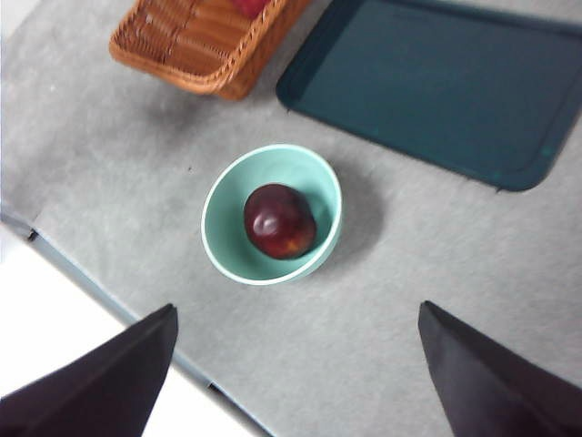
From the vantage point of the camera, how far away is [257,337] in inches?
13.77

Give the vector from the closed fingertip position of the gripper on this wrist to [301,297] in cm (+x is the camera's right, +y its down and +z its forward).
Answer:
(0.2, 3.9, 22.7)

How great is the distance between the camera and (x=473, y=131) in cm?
34.5

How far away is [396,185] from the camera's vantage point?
1.168 feet

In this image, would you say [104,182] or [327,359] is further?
[104,182]

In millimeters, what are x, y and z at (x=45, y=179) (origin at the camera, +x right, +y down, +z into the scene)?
(-317, -47, 516)

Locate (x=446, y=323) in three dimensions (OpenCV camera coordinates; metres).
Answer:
(0.038, 0.027, 0.105)

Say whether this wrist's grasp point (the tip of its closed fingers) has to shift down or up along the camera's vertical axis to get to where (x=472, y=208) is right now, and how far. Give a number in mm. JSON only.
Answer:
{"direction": "up", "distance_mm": 36}

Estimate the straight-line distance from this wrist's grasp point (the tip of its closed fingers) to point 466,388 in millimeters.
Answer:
48

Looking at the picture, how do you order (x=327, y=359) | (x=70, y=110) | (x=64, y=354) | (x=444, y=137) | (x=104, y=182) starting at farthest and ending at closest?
(x=70, y=110) > (x=104, y=182) > (x=64, y=354) > (x=444, y=137) > (x=327, y=359)

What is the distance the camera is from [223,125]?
44.8 centimetres

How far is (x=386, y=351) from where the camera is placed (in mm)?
311

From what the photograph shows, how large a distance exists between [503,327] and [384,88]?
0.762ft

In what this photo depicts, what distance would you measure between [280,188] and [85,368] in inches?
10.08

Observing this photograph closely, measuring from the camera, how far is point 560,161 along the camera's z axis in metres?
0.317

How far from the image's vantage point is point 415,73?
0.386 m

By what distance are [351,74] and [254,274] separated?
22.2cm

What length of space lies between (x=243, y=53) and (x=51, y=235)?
305 mm

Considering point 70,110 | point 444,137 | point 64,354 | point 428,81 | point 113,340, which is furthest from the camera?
point 70,110

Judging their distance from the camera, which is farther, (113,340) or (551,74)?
(551,74)

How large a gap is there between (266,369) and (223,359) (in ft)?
0.137

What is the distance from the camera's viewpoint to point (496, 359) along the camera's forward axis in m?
0.086

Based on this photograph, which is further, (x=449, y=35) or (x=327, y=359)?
(x=449, y=35)

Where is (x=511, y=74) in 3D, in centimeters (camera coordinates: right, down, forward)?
(18.2, -12.2, 35.2)

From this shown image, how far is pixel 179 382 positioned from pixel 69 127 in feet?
1.216

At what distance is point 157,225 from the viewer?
16.91 inches

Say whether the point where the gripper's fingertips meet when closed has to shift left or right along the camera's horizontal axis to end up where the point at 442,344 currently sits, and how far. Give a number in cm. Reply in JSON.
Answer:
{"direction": "right", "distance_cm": 3.5}
